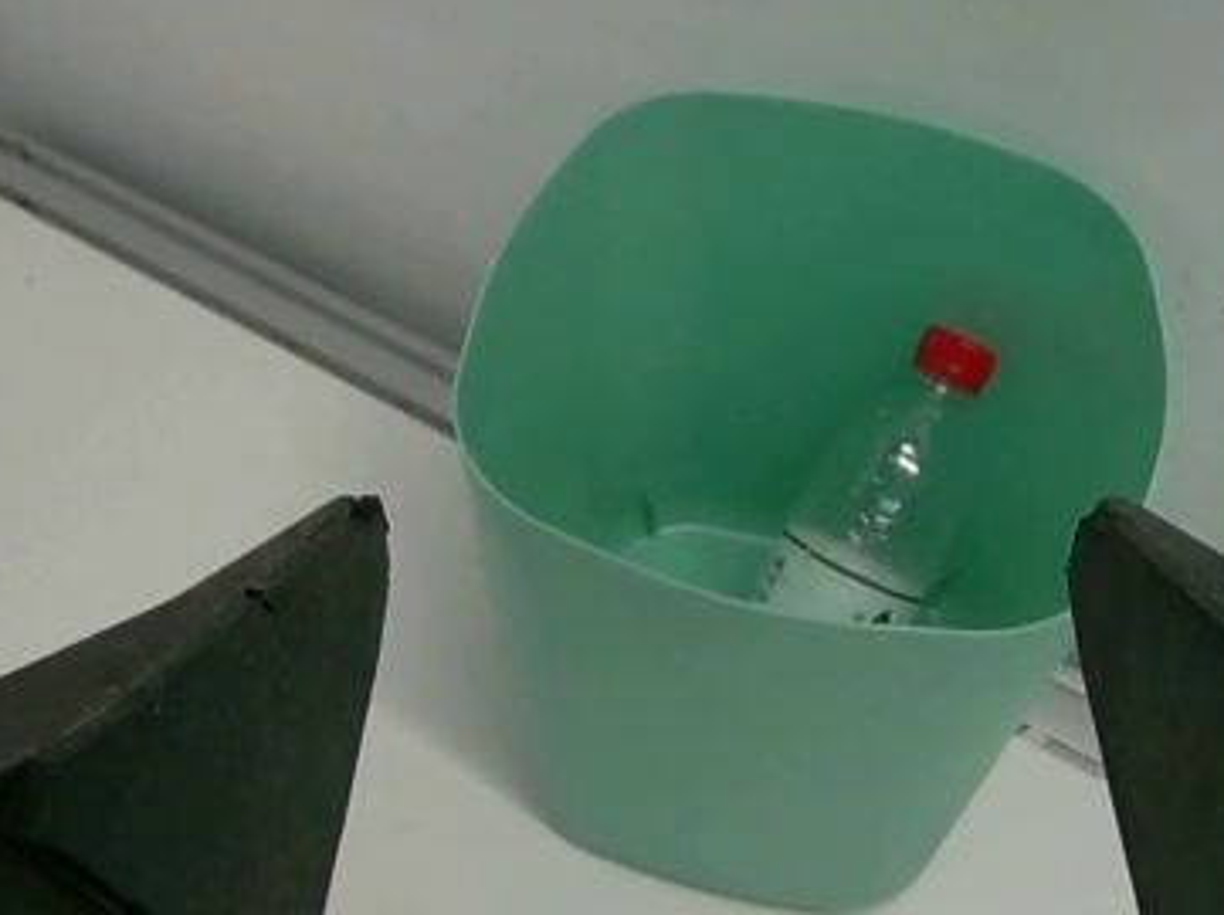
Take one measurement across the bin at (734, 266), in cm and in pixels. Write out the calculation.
Real span: about 31.2 cm
Edge pixels: (654, 873), (905, 120)
Span in the image = sqrt((905 - 654)^2 + (873 - 120)^2) = 794 px
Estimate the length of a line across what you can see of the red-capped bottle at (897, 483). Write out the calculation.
Real span: about 5.7 cm
Edge pixels: (826, 452), (956, 510)
Span in the image = sqrt((956 - 826)^2 + (510 - 452)^2) = 142 px
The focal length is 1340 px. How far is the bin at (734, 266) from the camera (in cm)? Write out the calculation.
Depth = focal length * real span / span in the image = 1340 * 31.2 / 794 = 52.7 cm
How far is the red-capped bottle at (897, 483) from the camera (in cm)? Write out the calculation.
Depth = focal length * real span / span in the image = 1340 * 5.7 / 142 = 53.8 cm
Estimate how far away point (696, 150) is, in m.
0.503
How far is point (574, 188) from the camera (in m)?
0.470
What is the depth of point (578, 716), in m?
0.445
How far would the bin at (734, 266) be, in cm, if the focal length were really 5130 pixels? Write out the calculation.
Depth = focal length * real span / span in the image = 5130 * 31.2 / 794 = 201.6 cm
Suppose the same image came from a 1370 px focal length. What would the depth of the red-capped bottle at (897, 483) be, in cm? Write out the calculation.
Depth = focal length * real span / span in the image = 1370 * 5.7 / 142 = 55.0 cm
